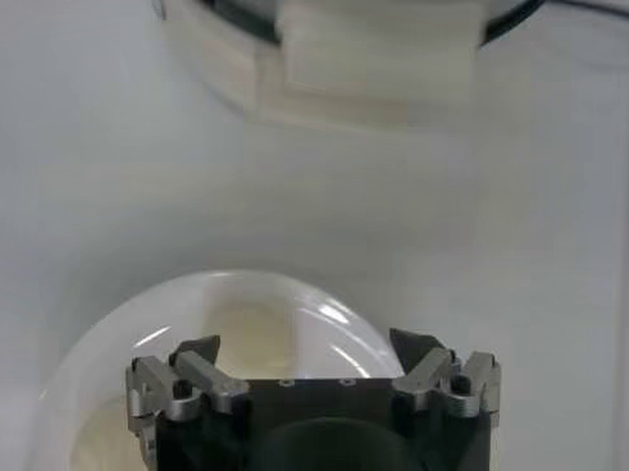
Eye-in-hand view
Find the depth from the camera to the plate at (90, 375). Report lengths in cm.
31.0 centimetres
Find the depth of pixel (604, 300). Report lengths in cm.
41.1 centimetres
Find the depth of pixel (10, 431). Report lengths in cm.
31.4 centimetres
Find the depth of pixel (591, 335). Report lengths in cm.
40.8 centimetres
